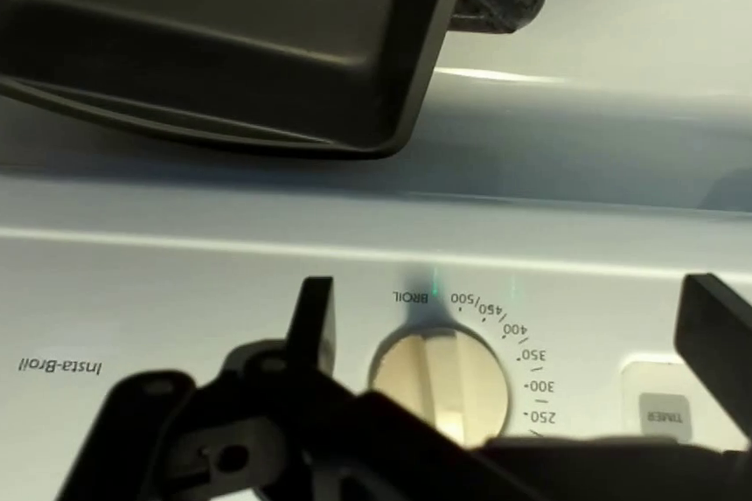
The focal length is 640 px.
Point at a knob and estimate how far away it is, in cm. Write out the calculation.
Pixel: (443, 385)
Edge pixels: (386, 338), (507, 414)
Span in the image = sqrt((507 - 386)^2 + (414 - 338)^2) = 143 px
Actual span ≈ 5.2 cm
Depth = focal length * actual span / span in the image = 640 * 5.2 / 143 = 23.3 cm
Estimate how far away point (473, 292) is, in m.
0.251
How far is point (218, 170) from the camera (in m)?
0.314
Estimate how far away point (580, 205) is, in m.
0.272
